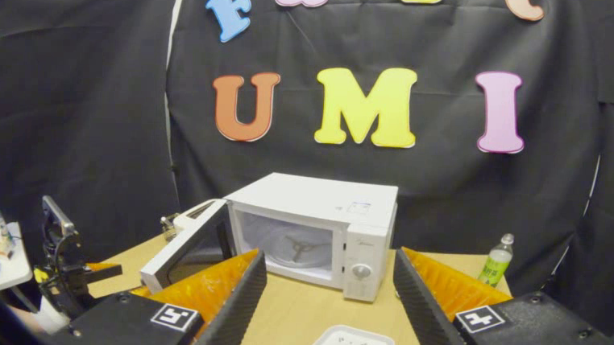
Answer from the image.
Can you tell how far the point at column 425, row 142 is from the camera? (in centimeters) 78.8 cm.
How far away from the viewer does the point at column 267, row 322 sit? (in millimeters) 506 mm.
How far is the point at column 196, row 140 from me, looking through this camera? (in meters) 1.027 m.
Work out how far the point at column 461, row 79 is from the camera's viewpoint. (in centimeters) 68.5 cm.
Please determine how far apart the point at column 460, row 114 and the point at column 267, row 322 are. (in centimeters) 88.3 cm.
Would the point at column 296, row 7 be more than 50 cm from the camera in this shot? Yes.
